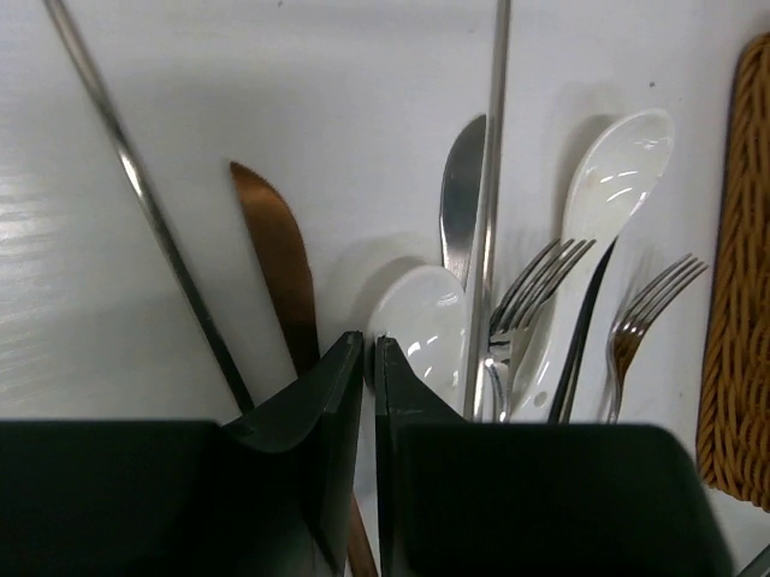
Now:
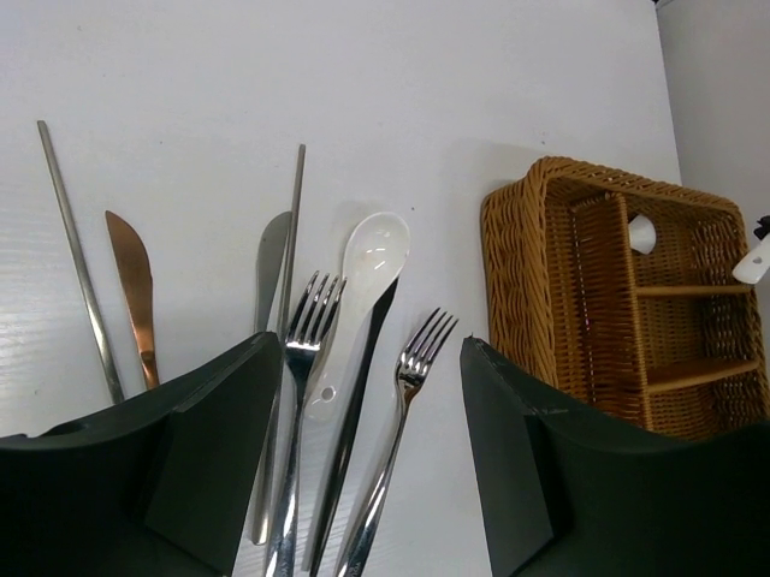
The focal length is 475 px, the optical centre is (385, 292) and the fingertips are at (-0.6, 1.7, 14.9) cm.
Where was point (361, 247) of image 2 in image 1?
[597, 171]
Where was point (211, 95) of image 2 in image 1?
out of view
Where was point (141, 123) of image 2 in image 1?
out of view
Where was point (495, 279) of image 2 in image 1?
[745, 187]
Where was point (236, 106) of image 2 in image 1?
out of view
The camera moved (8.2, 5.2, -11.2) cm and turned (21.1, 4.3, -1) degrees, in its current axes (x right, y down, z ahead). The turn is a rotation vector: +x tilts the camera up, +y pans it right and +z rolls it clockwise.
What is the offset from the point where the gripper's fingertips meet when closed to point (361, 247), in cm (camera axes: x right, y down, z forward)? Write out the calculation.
In image 1: (597, 171)
Lens distortion: small
Corrected for the turn = (597, 171) rotated by (-21.1, -4.3, 1) degrees = (552, 353)
Shift in x = 552 - 361 = 191 px
Pixels from centre = 552 - 385 = 167 px
Depth = (focal length * move right - pixels from centre * move ahead) / shift = (475 * 8.2 - 167 * (-11.2)) / 191 = (3895 - (-1870.4)) / 191 = 5765.4 / 191 = 30.2 cm
Right of the camera = (x - centre x) * depth / focal length = (361 - 385) * 30.2 / 475 = -1.5 cm
Down from the camera = (y - centre y) * depth / focal length = (247 - 292) * 30.2 / 475 = -2.9 cm
Offset = (right, down, depth) - fingertips = (-1.5, -2.9, 30.2) - (-0.6, 1.7, 14.9) = (-0.9, -4.6, 15.3) cm
Between the fingers? no
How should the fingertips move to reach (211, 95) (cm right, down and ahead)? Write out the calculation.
In image 1: out of view, so can't triangulate
Depth by eye ~ 26.9 cm
Right of the camera ~ -10.0 cm
Down from the camera ~ -11.3 cm
Offset = (right, down, depth) - fingertips = (-10.0, -11.3, 26.9) - (-0.6, 1.7, 14.9) = (-9.4, -13.0, 12.0) cm
Between the fingers? no
